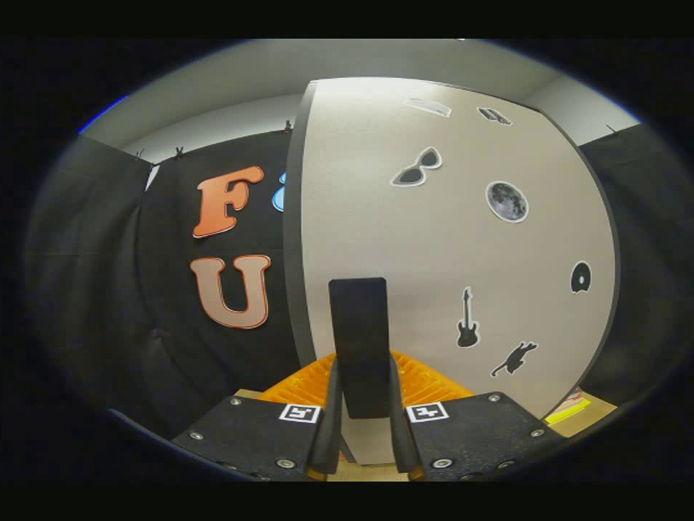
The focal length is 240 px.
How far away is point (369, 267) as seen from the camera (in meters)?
0.176

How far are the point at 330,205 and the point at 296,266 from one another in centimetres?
6.3

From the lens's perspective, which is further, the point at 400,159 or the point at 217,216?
the point at 217,216

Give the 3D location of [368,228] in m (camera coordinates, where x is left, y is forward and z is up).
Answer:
(-0.017, 0.180, 0.029)

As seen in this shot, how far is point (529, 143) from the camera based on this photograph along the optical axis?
178mm

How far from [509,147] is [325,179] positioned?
207 millimetres

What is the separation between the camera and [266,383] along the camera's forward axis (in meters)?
0.750

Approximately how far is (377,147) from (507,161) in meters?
0.140

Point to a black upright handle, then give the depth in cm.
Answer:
[358,325], 13.4 cm

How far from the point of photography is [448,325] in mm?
169

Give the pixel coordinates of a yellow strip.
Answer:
(567,412)

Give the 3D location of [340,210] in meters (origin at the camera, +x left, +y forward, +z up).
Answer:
(0.006, 0.183, 0.046)

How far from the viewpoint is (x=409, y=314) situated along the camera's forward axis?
17.2 cm

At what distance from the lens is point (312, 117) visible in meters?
0.198

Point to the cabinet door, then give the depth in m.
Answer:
(448, 245), 0.174 m

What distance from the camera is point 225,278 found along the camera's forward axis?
74.2cm

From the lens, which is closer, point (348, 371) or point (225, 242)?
point (348, 371)

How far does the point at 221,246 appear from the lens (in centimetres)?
74.0

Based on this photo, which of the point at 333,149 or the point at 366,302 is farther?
the point at 333,149

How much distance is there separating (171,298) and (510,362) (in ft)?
3.431
